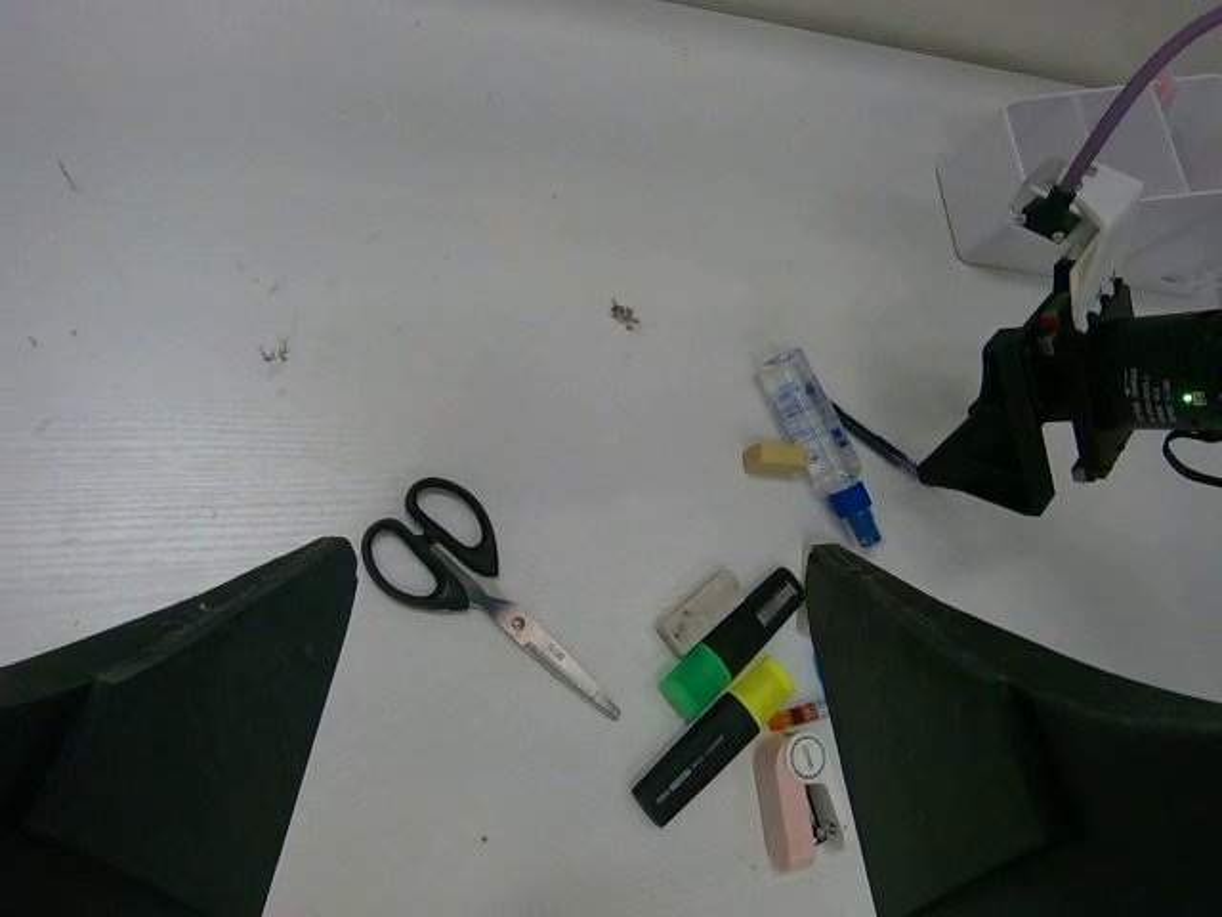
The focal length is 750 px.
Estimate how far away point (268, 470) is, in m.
0.36
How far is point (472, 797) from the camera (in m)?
0.35
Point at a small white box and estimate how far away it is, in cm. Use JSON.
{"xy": [1169, 142], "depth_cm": 52.8}
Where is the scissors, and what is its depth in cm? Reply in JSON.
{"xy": [461, 591], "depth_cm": 36.8}
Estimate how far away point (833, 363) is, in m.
0.50
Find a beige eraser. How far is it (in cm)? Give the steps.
Position in the image: (766, 457)
Opposite edges: (743, 458), (806, 458)
Apparent size = 806 − 743 = 63 px
Actual size ≈ 3.8 cm
Distance = focal length × actual size ÷ apparent size = 750 × 3.8 ÷ 63 = 45.2 cm
